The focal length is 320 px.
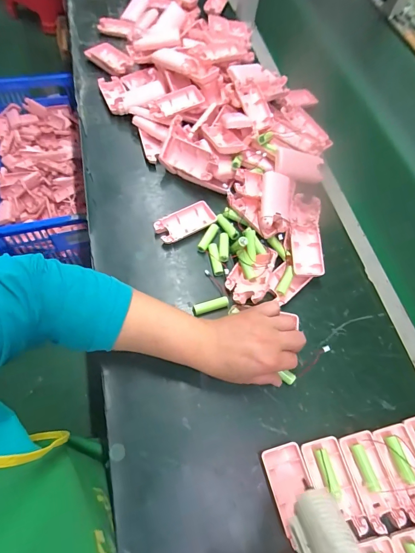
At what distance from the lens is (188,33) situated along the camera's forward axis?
639 millimetres

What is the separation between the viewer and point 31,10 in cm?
211.5

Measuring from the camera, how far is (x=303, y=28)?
1.038 metres

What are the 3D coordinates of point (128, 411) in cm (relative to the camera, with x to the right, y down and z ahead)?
(-9.5, 16.2, 37.3)

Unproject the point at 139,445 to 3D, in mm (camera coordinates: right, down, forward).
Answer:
(-79, 195, 358)

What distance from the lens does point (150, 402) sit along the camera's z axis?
380 mm

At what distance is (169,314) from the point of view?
1.201ft

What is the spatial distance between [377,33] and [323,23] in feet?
0.621

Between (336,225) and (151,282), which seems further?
(336,225)

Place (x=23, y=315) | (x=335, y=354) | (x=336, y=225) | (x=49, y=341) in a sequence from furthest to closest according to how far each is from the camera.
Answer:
(x=336, y=225) > (x=335, y=354) > (x=49, y=341) > (x=23, y=315)

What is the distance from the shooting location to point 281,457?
361 mm

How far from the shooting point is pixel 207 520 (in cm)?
33.3

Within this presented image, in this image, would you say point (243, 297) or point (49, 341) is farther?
point (243, 297)

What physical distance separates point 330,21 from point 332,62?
0.358ft

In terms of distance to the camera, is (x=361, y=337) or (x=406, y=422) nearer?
(x=406, y=422)

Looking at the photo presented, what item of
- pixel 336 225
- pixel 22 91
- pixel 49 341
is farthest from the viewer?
pixel 22 91

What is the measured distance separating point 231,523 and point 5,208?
3.504 feet

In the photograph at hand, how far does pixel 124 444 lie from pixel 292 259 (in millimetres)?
329

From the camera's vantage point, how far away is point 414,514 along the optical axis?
1.144 feet

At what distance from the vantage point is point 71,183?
1.098 metres

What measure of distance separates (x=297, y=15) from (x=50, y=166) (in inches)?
37.39

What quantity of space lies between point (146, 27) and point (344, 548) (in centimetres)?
86.5

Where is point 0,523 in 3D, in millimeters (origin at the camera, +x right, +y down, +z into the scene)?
(-126, 151, 187)
